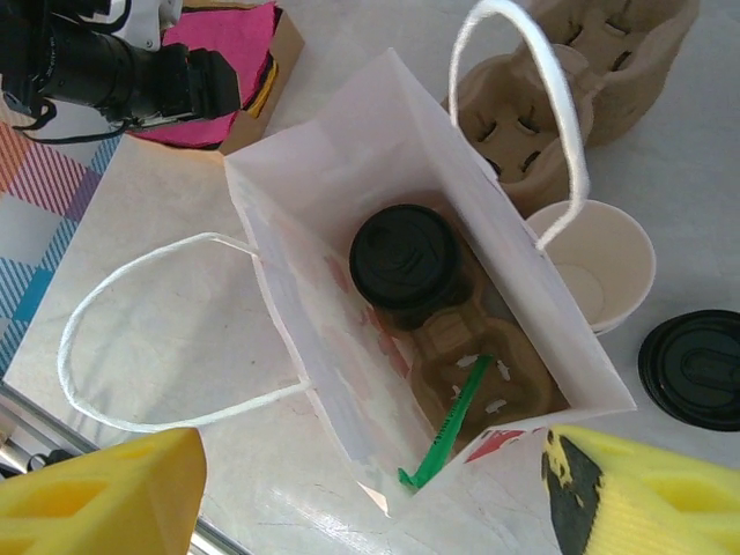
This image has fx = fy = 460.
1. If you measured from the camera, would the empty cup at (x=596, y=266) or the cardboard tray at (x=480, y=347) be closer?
The empty cup
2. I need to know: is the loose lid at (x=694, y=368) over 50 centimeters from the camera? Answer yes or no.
No
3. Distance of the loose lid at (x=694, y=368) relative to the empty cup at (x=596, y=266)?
About 11.0 centimeters
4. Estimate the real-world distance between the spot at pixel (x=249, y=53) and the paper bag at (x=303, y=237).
About 36.6 centimeters
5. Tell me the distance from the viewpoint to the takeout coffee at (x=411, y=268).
About 34.1 centimeters
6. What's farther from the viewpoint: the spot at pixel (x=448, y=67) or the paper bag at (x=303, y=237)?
The spot at pixel (x=448, y=67)
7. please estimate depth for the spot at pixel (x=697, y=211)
About 41.2 centimeters
